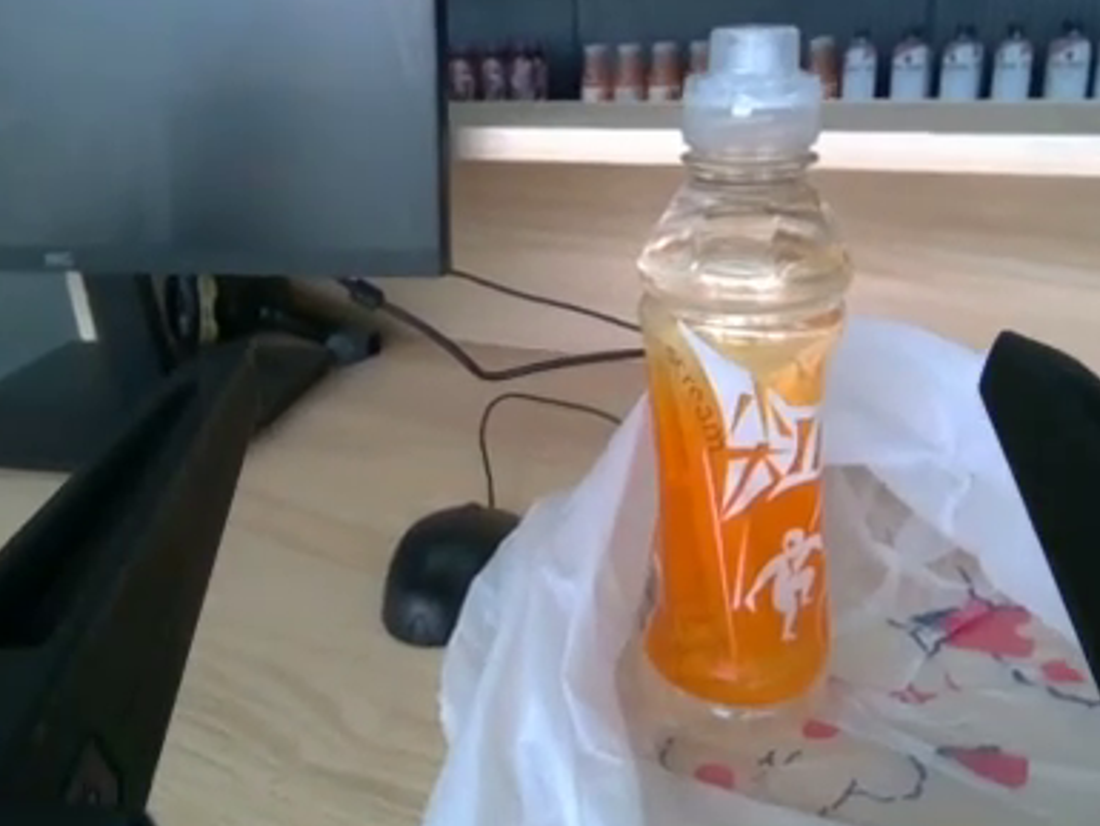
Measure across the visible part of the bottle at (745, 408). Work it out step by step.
Real size ~ 22.0 cm
Opposite edges: (740, 27), (750, 712)
Size in pixels = sqrt((750 - 740)**2 + (712 - 27)**2) = 685 px
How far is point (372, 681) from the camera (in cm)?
37.8
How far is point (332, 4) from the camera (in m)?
0.50
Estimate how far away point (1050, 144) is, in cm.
41.5
